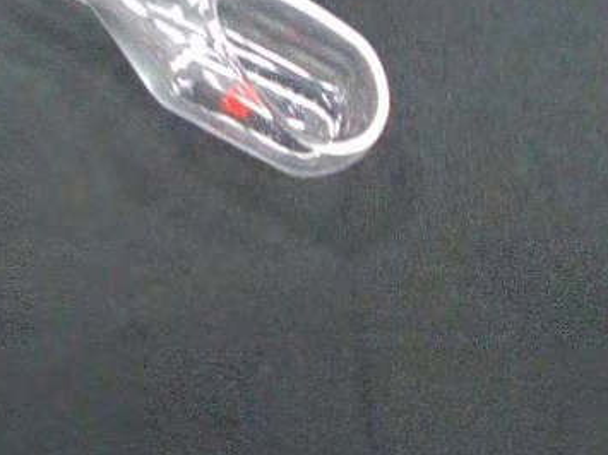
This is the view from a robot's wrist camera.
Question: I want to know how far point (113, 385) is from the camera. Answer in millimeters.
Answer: 217 mm.

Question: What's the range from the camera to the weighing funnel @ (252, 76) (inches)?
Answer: 9.3 in.

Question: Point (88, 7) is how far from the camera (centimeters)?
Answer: 26.0 cm.

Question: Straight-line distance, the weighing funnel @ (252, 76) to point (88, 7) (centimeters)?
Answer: 5.3 cm.

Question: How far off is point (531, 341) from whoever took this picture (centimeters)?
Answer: 24.0 cm.

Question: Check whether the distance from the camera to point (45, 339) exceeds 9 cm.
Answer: Yep.

